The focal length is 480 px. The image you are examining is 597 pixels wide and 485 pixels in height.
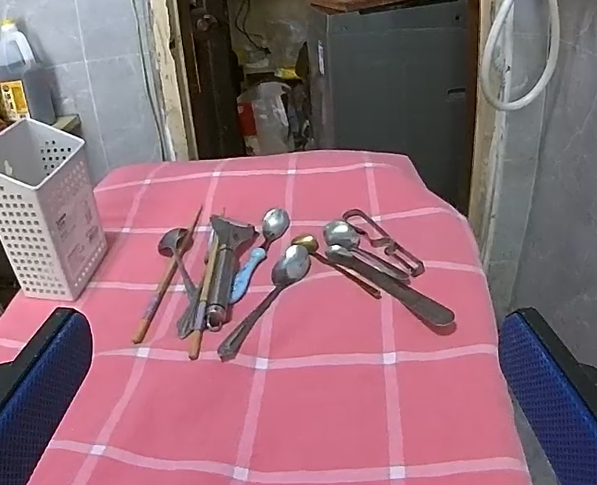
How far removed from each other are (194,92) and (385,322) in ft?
2.807

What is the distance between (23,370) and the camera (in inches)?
3.17

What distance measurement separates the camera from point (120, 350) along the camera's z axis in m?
0.399

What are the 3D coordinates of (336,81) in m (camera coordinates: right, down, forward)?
(0.107, -0.448, 1.293)

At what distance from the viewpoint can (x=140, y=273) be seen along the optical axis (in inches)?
19.84

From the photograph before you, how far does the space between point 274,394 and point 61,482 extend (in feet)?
0.562

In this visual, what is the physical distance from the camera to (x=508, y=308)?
128.1 centimetres

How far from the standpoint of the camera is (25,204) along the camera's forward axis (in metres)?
0.398

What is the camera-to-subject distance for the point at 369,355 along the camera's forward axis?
37.5 centimetres

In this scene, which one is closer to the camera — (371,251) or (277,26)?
(371,251)

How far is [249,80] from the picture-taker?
205.1 cm

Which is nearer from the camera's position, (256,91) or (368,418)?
(368,418)

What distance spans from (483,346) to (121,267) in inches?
14.96

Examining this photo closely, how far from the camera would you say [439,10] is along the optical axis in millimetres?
1209

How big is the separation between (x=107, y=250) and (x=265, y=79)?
1.697 meters

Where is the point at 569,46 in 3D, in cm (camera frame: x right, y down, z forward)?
(54.2, -36.8, 78.9)

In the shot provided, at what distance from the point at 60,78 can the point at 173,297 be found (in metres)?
0.745

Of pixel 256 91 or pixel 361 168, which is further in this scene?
pixel 256 91

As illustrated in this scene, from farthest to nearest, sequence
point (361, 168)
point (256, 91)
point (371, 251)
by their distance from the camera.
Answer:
1. point (256, 91)
2. point (361, 168)
3. point (371, 251)

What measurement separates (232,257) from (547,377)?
0.424 m

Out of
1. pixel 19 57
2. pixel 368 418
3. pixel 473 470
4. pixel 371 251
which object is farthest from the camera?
pixel 19 57

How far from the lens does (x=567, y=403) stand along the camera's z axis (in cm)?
7.7

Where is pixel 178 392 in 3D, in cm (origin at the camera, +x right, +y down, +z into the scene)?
(-9.2, 11.9, 35.5)
